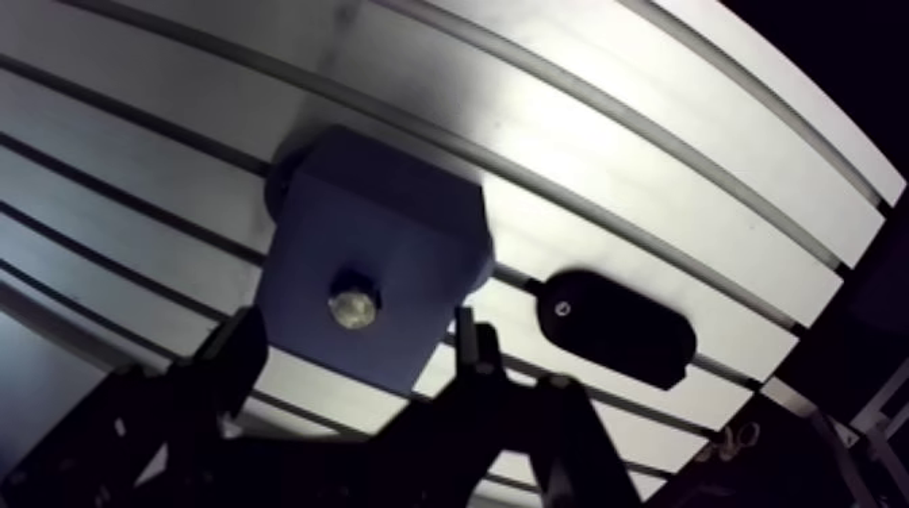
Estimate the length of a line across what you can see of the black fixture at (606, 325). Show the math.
Real size ≈ 4.4 cm
Edges: (590, 361), (625, 285)
Size in pixels = √((625 - 590)² + (361 - 285)²) = 84 px
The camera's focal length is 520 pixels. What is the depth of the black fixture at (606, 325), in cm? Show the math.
Distance from the camera = focal length · real size / size in pixels = 520 · 4.4 / 84 = 27.2 cm
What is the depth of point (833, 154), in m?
0.232
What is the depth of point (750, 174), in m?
0.235
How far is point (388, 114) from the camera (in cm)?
23.3
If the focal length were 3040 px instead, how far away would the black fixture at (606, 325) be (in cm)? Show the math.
Distance from the camera = focal length · real size / size in pixels = 3040 · 4.4 / 84 = 159.2 cm
